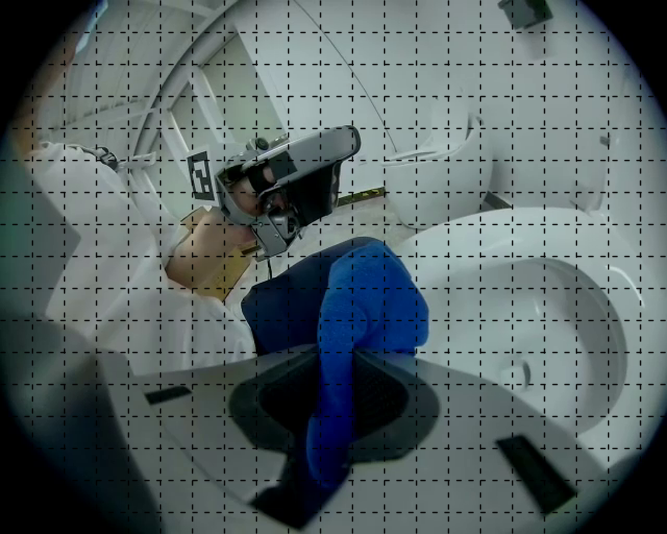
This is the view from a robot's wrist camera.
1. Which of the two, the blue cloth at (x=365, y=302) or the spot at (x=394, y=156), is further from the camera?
the spot at (x=394, y=156)
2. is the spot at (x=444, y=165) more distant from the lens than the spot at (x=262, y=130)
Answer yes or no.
no
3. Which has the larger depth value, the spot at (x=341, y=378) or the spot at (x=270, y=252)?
the spot at (x=270, y=252)
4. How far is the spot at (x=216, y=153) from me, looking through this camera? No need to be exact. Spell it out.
eleven centimetres
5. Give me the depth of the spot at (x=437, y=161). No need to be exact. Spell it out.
fifty-nine centimetres
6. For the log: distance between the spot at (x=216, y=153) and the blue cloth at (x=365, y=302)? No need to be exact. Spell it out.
nineteen centimetres
